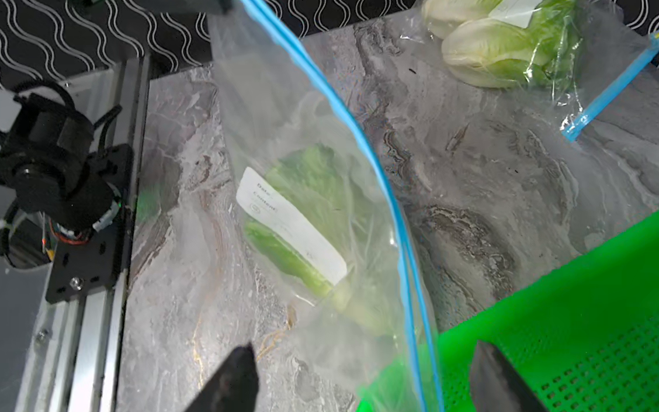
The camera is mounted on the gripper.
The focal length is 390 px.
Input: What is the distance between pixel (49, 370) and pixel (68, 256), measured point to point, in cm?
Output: 11.4 cm
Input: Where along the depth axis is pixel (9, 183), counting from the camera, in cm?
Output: Maybe 40.4 cm.
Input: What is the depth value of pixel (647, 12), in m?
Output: Depth: 0.500 m.
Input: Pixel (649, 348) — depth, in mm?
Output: About 335 mm from the camera.
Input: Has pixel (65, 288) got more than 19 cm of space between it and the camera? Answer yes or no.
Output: Yes
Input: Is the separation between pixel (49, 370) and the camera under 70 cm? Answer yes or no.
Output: Yes
